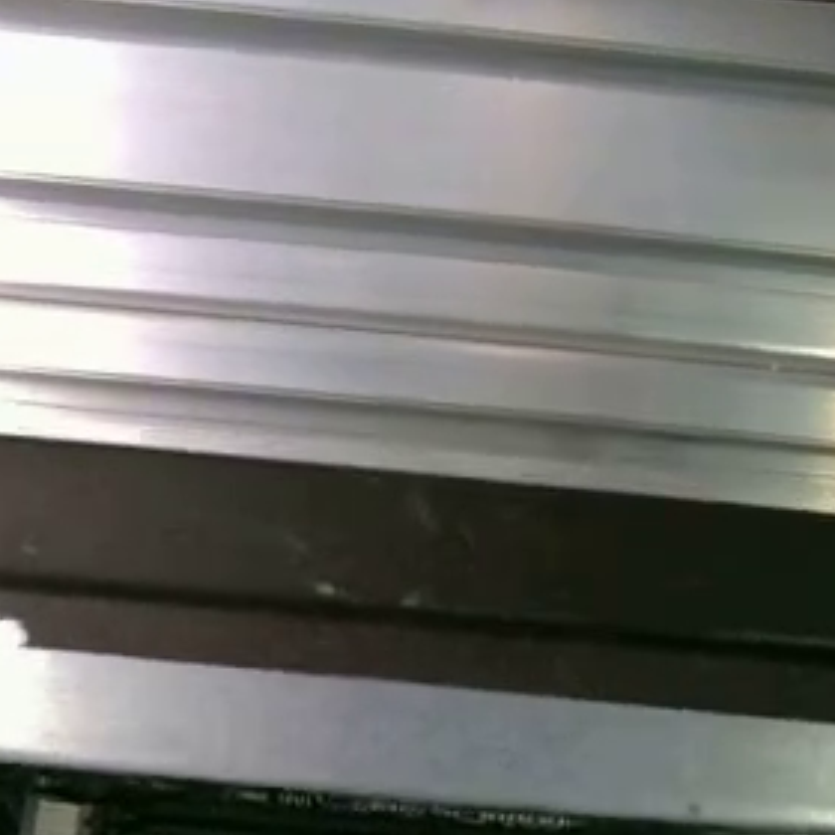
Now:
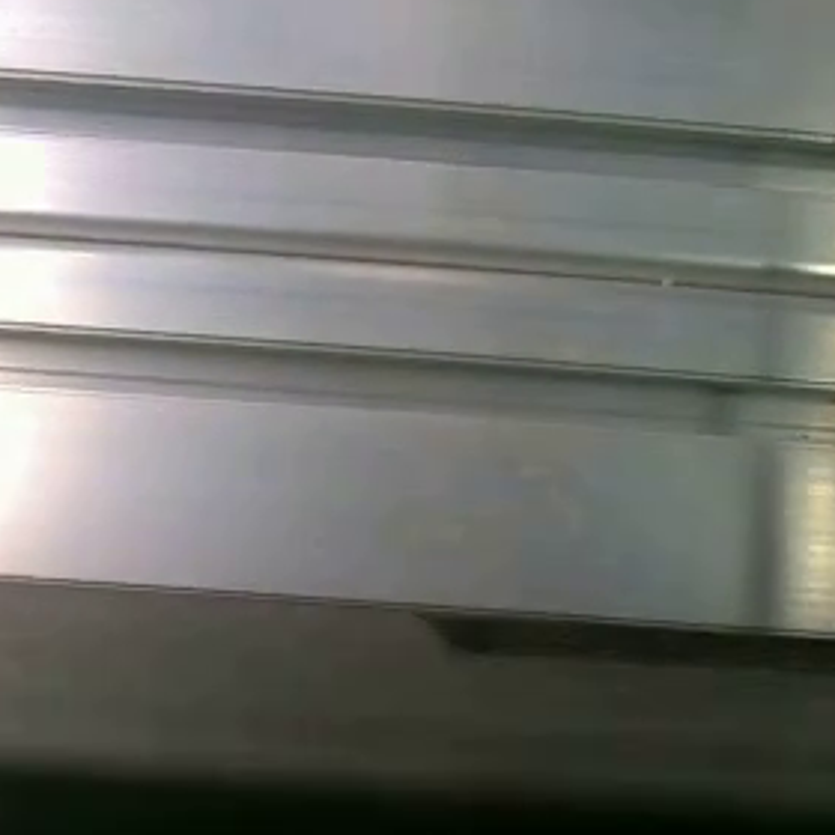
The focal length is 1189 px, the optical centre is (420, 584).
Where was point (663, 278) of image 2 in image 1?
[729, 361]
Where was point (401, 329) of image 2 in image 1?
[527, 398]
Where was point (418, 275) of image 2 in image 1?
[541, 357]
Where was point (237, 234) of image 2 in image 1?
[402, 323]
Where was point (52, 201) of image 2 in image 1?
[259, 297]
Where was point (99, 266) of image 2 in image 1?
[294, 347]
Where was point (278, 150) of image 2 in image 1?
[435, 260]
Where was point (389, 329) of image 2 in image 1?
[518, 398]
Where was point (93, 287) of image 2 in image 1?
[290, 363]
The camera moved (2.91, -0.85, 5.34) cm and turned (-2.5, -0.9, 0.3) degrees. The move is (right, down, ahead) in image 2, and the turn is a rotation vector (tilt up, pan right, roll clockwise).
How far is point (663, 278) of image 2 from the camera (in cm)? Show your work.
Match in image 1: (729, 361)
Lens distortion: small
Without the rotation = (729, 361) rotated by (2.5, 0.9, -0.3) degrees = (751, 304)
Shift in x = 751 - 663 = 88 px
Pixels from centre = 751 - 420 = 331 px
Depth = (focal length * move right - pixels from centre * move ahead) / shift = (1189 * 2.91 - 331 * 5.34) / 88 = (3459.99 - 1767.54) / 88 = 1692.45 / 88 = 19.2 cm
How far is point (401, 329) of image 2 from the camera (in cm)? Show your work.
Match in image 1: (527, 398)
Lens distortion: small
Without the rotation = (527, 398) rotated by (2.5, 0.9, -0.3) degrees = (546, 344)
Shift in x = 546 - 401 = 145 px
Pixels from centre = 546 - 420 = 126 px
Depth = (focal length * move right - pixels from centre * move ahead) / shift = (1189 * 2.91 - 126 * 5.34) / 145 = (3459.99 - 672.84) / 145 = 2787.15 / 145 = 19.2 cm
